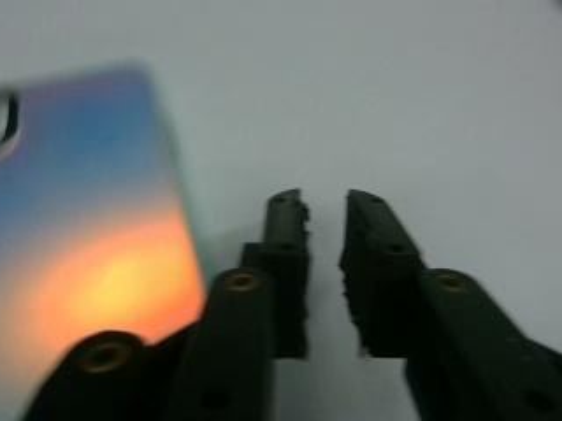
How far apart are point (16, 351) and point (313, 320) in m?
0.087

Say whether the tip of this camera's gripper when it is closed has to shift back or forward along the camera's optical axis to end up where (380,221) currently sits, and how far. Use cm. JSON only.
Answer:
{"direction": "back", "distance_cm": 2.5}

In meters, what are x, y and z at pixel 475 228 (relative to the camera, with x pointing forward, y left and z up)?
(0.142, -0.073, -0.007)

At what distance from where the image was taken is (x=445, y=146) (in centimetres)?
16.2

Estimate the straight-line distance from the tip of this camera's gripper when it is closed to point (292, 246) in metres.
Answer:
0.032

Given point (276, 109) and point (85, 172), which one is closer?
point (85, 172)

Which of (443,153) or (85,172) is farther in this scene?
(443,153)

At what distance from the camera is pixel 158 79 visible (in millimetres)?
176

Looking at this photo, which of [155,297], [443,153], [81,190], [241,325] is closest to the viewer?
[241,325]

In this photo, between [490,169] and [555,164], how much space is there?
0.100 ft

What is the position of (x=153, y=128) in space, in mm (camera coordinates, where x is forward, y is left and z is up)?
(154, 51, 33)

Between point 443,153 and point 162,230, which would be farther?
point 443,153

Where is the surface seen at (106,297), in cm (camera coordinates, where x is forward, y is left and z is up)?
(11.8, 5.4, -2.7)

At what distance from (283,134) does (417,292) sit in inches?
4.15

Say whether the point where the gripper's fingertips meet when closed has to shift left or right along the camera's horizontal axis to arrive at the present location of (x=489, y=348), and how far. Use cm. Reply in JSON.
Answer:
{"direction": "right", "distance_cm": 1.8}

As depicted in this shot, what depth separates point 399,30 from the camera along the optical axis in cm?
20.4

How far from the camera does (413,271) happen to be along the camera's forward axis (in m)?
0.076

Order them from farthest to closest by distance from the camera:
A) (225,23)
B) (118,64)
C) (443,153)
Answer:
(225,23) → (118,64) → (443,153)

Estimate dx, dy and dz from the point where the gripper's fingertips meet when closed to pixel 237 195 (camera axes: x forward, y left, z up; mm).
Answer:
(32, 28, 13)

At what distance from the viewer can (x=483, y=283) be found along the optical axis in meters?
0.130

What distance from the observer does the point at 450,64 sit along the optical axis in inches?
7.54

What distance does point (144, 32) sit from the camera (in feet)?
0.637

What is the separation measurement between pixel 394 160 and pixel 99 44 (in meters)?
0.152

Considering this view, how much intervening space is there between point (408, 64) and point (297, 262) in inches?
5.96

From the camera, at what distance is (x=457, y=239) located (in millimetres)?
139

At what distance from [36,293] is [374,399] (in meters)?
0.107

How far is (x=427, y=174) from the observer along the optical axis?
154mm
